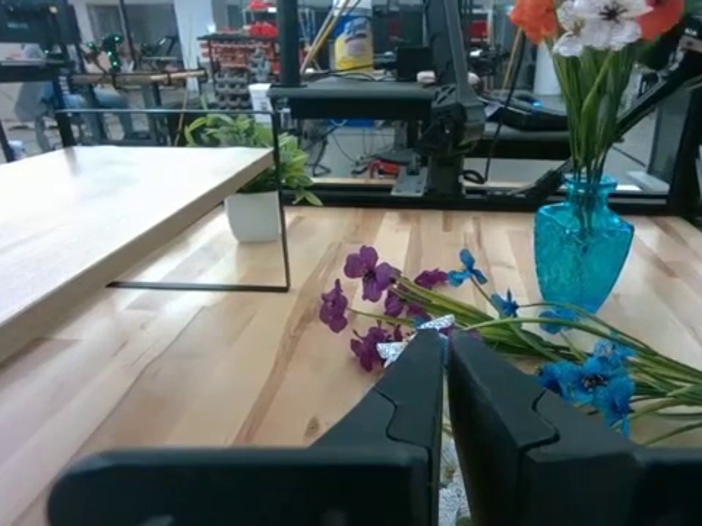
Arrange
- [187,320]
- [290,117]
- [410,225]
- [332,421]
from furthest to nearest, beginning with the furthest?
[290,117]
[410,225]
[187,320]
[332,421]

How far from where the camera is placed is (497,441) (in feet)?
0.216

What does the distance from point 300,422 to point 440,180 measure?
0.518 metres

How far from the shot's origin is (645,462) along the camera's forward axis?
0.108 ft

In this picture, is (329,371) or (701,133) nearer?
(329,371)

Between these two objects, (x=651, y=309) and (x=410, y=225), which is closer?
(x=651, y=309)

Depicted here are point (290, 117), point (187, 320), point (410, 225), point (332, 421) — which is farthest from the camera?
point (290, 117)

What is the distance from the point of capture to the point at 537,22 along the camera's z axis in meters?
0.352

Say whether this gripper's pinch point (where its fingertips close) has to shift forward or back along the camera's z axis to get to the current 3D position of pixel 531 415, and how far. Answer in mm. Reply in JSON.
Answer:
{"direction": "back", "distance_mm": 44}

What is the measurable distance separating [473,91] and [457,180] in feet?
0.523

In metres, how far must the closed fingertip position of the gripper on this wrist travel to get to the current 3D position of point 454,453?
0.206

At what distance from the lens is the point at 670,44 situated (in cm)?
42.0

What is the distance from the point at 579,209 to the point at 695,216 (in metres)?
0.476

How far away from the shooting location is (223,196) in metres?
0.374

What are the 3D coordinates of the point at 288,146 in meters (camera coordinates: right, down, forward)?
(-0.084, -0.160, 0.668)

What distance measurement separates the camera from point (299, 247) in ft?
2.205

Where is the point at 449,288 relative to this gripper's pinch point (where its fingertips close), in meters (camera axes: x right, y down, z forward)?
(0.088, 0.008, 0.410)

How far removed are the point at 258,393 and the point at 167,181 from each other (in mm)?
181

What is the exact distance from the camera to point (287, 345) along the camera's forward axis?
0.452 m

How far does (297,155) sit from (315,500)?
2.206 feet

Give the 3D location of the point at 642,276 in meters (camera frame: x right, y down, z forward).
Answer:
(0.359, 0.017, 0.546)

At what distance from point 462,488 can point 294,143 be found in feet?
1.733

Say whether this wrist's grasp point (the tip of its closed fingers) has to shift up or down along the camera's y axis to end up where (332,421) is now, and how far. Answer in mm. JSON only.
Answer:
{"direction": "down", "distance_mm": 98}

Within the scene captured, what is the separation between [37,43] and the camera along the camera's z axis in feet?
11.076

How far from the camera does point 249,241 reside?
2.303ft

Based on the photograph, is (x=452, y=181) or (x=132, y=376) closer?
(x=132, y=376)

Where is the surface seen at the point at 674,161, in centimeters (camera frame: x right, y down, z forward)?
(53.1, -16.8, 72.2)
